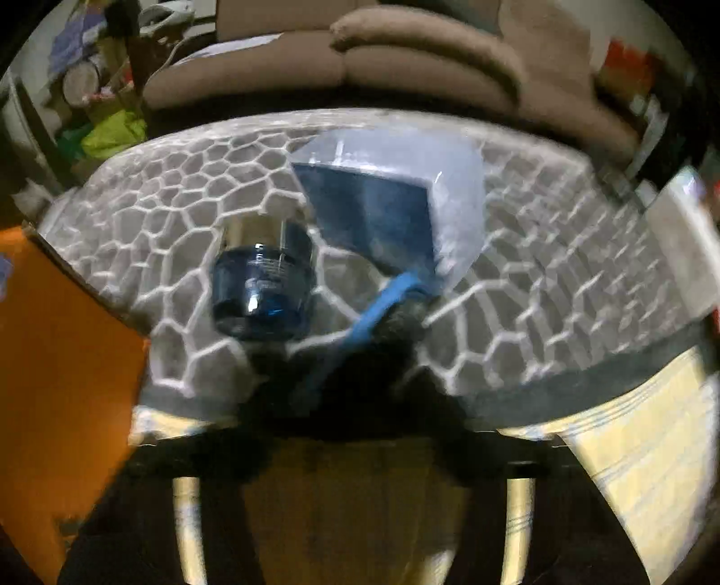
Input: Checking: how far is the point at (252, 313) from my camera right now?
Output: around 10.3 centimetres
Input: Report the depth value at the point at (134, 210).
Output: around 17.0 centimetres
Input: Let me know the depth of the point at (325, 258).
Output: around 15.2 centimetres
